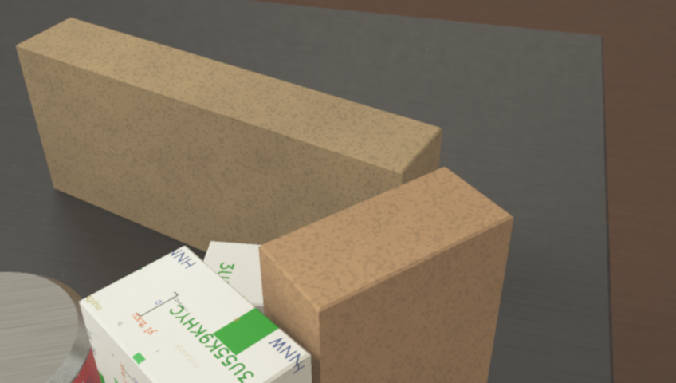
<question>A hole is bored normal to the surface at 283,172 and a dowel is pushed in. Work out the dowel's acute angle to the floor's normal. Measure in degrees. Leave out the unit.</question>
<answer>90</answer>
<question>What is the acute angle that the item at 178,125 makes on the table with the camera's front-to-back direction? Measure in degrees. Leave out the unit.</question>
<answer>59</answer>
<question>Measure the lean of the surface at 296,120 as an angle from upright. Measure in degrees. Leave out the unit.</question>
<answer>90</answer>
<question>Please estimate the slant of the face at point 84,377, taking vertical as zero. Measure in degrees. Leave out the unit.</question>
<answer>0</answer>
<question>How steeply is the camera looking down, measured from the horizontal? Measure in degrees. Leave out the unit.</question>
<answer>37</answer>
